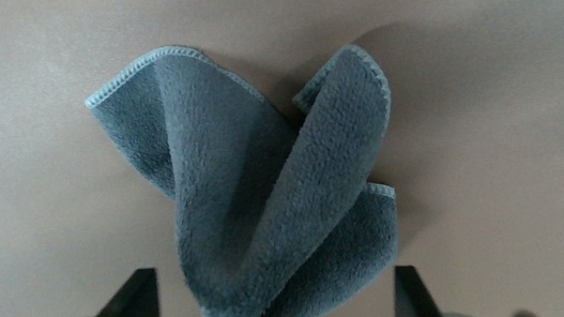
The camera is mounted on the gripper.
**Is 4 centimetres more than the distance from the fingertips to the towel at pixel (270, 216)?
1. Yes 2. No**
1. Yes

